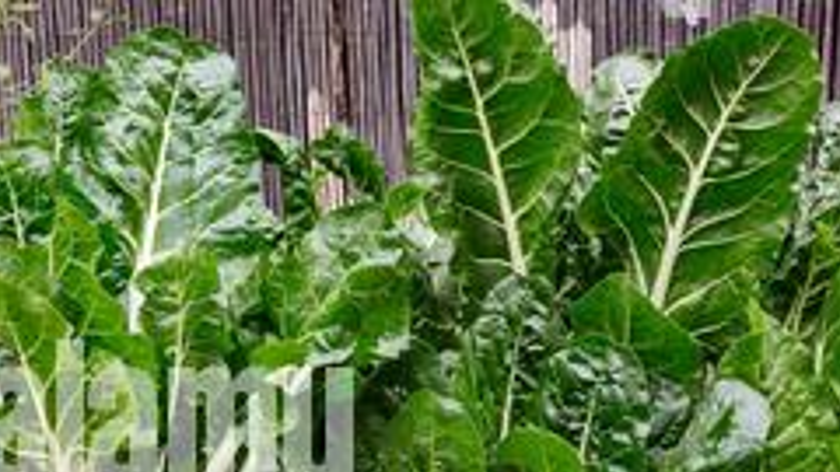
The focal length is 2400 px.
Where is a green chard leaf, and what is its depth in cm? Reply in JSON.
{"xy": [712, 169], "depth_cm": 291.6}
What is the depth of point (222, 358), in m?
2.826
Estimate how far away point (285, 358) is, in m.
2.652
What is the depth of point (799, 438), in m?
2.777
